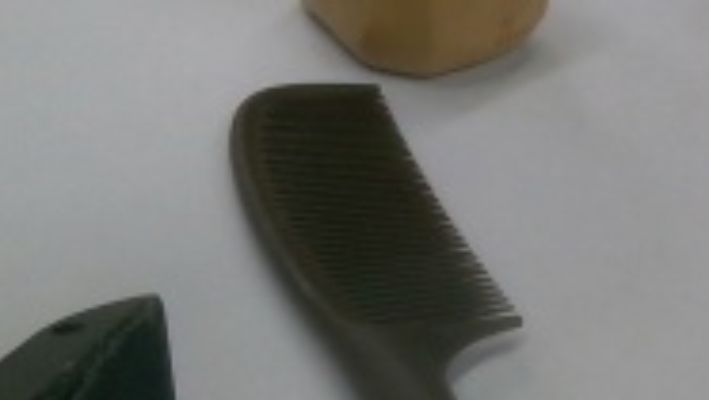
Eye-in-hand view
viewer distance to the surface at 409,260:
8.2in
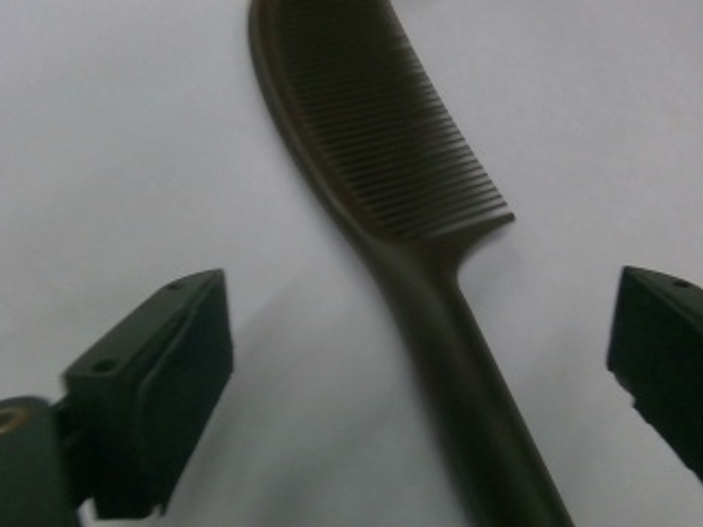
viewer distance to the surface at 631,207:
5.9in
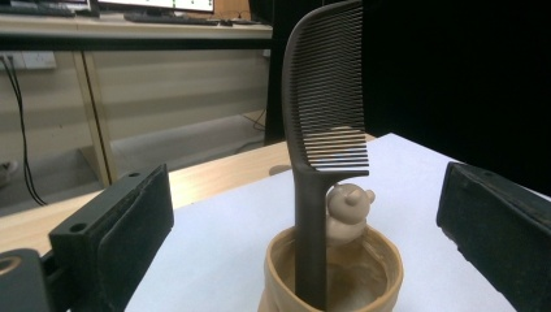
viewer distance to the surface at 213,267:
9.0in
